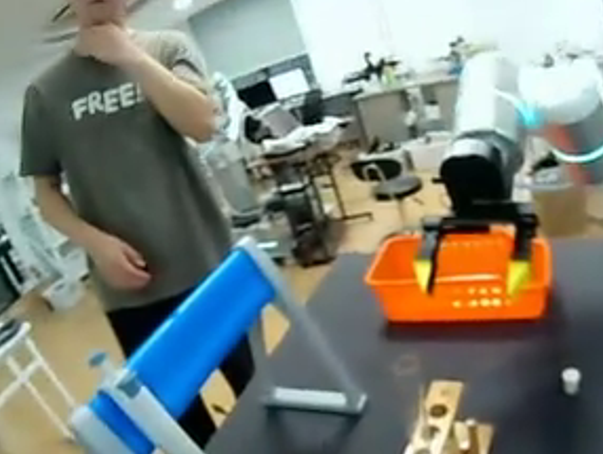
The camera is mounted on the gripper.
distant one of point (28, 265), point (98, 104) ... point (28, 265)
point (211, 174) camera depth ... 3.12 m
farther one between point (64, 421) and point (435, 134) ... point (435, 134)
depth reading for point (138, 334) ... 1.04 m
